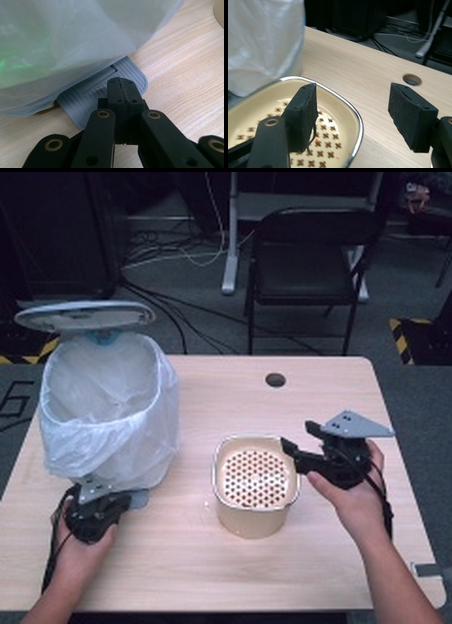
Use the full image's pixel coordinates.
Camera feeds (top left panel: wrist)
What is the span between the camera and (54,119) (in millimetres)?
111

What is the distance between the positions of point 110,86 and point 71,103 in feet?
0.130

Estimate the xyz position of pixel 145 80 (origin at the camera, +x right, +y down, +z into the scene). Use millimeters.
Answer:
(29, -3, 133)

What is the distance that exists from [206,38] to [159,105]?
10.9cm

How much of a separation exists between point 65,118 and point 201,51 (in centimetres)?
15.2

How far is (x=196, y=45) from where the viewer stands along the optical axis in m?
0.167

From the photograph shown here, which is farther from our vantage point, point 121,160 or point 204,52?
point 204,52

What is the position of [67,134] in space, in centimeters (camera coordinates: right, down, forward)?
(-3.2, 3.6, 10.7)

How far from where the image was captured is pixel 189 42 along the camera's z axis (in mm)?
168

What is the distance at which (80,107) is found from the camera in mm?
116

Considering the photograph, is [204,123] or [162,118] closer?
[162,118]

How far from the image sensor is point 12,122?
0.107 metres

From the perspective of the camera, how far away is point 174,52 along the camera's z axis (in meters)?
0.158

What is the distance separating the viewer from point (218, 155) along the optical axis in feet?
0.171

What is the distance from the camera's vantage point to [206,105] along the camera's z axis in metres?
0.130

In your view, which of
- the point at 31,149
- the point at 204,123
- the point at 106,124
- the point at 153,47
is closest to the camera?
the point at 106,124

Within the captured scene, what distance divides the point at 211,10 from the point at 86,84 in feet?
0.660
